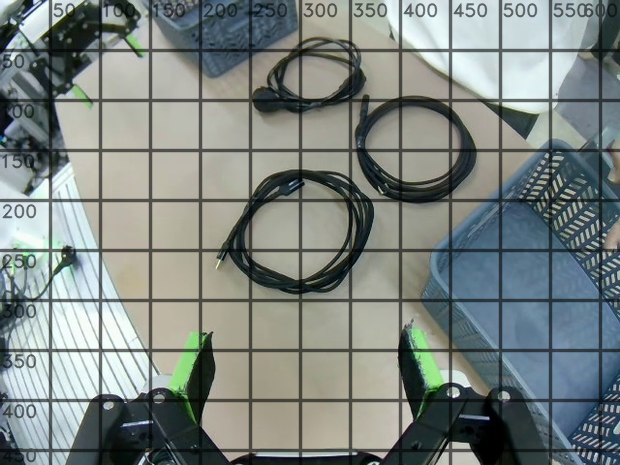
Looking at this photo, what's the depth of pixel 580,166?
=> It's about 11.2 in away.
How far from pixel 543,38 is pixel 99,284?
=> Just about 33.9 in.
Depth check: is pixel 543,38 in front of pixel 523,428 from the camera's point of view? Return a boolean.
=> False
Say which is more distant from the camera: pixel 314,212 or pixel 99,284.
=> Pixel 99,284 is more distant.
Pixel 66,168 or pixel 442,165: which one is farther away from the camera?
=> pixel 66,168
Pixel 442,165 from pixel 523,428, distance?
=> It's about 16.5 in.
